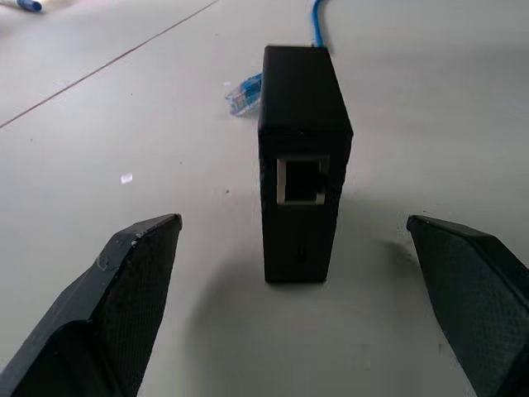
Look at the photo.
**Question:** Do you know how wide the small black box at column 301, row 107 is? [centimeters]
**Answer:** 2.0 centimeters.

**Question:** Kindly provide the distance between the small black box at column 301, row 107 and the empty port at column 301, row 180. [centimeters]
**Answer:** 1.7 centimeters.

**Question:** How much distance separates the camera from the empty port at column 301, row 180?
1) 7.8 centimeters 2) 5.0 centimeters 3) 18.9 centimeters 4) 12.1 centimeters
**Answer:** 1

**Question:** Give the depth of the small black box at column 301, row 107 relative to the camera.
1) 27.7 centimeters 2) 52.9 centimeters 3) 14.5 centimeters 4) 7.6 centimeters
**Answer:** 4

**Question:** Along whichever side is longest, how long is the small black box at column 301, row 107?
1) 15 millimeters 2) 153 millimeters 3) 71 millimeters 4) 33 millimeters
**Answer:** 3

